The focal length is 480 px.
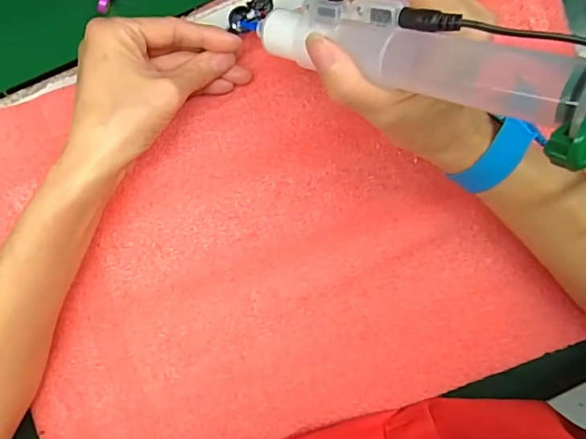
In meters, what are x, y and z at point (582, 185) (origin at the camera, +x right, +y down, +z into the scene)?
(0.161, -0.019, 0.274)

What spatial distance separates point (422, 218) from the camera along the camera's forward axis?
0.317 meters

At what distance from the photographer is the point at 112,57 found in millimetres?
243

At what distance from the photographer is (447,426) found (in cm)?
28.5

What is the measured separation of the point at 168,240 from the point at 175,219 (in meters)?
0.014

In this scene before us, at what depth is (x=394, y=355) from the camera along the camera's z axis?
31.5cm

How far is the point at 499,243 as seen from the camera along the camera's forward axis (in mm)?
321

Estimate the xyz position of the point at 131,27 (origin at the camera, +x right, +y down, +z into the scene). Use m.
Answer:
(-0.087, -0.103, 0.250)

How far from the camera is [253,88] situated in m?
0.307

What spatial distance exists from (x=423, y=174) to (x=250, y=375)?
17.2 cm

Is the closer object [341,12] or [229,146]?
[341,12]

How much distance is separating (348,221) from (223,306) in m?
0.097

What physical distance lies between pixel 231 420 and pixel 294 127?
0.192 m

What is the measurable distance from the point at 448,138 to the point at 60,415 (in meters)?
0.287

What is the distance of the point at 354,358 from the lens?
31.3cm

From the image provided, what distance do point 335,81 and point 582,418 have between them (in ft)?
3.819

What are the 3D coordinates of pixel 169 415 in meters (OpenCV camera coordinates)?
(-0.079, 0.125, 0.305)

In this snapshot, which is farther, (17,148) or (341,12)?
(17,148)

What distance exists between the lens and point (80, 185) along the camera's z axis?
24.3cm

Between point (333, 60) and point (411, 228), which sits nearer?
point (333, 60)

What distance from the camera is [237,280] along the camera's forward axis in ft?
1.009
